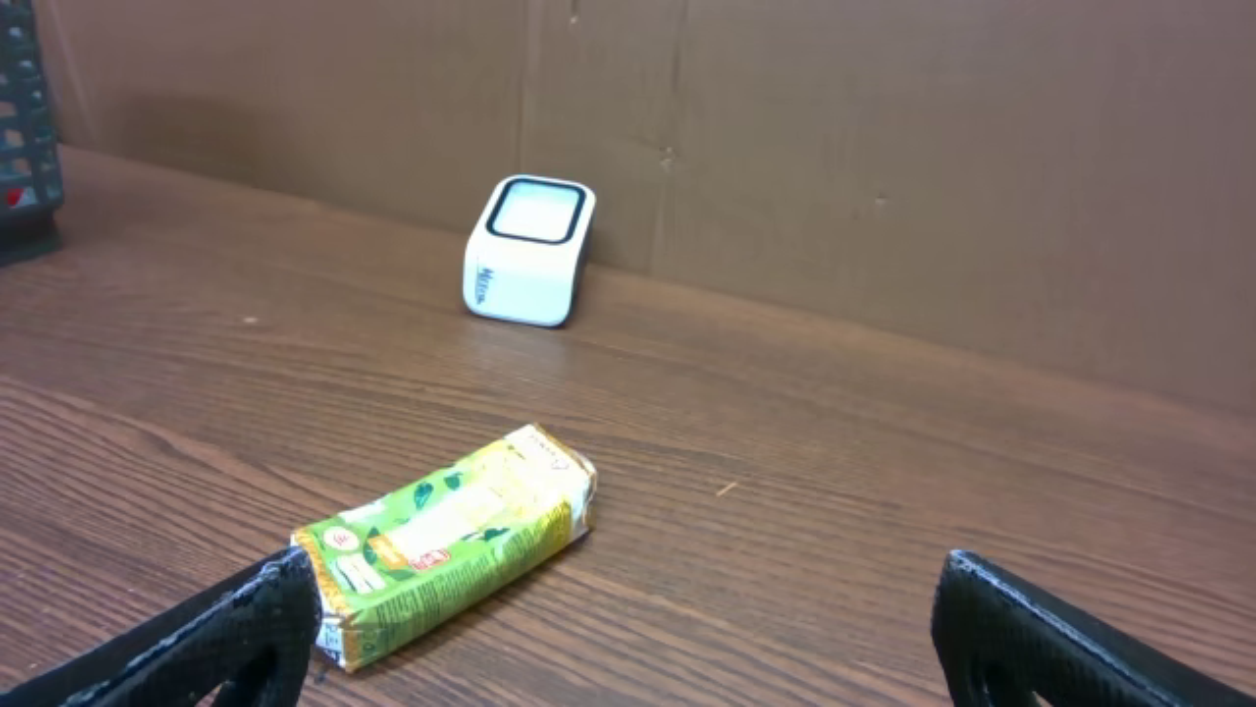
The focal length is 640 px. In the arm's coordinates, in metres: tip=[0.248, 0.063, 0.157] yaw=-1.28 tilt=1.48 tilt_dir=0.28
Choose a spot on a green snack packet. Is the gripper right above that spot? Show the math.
Green snack packet: pixel (417, 552)
Going straight down, the gripper lands: below the picture
Gap right in the picture ≈ -0.072 m
Gap up in the picture ≈ 0.124 m
Picture right, in the arm's axes = (cos(yaw), sin(yaw)) = (cos(-1.28), sin(-1.28)) = (0.287, -0.958)
Picture up, in the arm's axes = (-sin(yaw), cos(yaw)) = (0.958, 0.287)
Move = gap right × picture right + gap up × picture up = -0.072 × (0.287, -0.958) + 0.124 × (0.958, 0.287) = (0.098, 0.105) m
New position = tip + move = (0.248, 0.063) + (0.098, 0.105) = (0.346, 0.168) m
Length of the move = √(0.098² + 0.105²) = 0.144 m
Lined up (within 0.02 m)? 0.144 ≥ 0.02, so no
